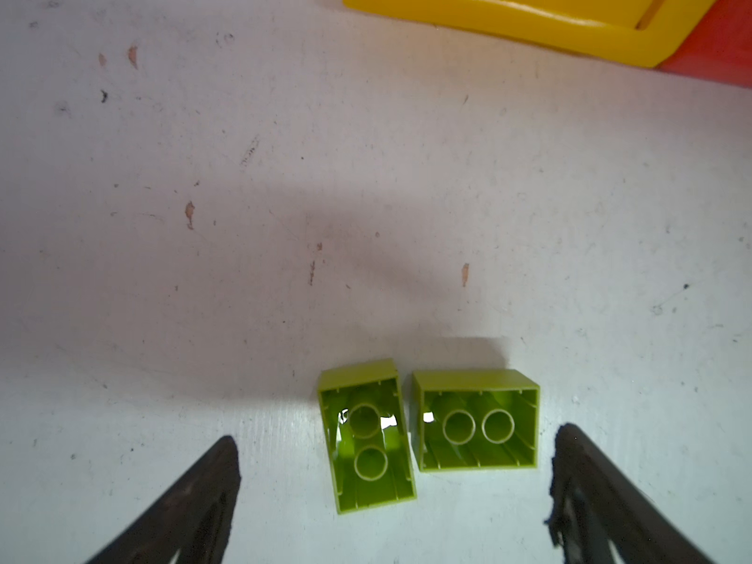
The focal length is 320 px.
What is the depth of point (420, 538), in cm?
14.9
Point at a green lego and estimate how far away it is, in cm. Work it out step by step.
Position in the image: (359, 392)
Edges: (326, 442), (406, 429)
Size in pixels = √((406 − 326)² + (442 − 429)²) = 81 px
Real size ≈ 3.1 cm
Depth = focal length × real size ÷ size in pixels = 320 × 3.1 ÷ 81 = 12.2 cm
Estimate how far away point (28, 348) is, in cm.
13.4
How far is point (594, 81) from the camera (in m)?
0.141
